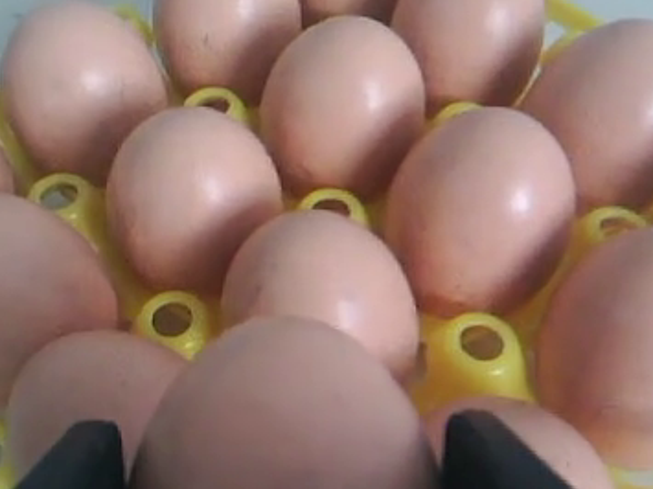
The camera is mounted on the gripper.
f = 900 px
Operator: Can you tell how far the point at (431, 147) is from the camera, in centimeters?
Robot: 20.7 centimetres
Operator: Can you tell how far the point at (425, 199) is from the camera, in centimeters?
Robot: 20.4 centimetres
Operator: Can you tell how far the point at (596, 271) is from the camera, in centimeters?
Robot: 18.9 centimetres
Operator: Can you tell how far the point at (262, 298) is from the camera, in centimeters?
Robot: 18.1 centimetres
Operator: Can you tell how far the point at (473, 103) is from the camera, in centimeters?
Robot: 25.0 centimetres
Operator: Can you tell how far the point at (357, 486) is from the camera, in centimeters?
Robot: 9.6 centimetres
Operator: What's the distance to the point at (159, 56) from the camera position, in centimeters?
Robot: 25.8 centimetres
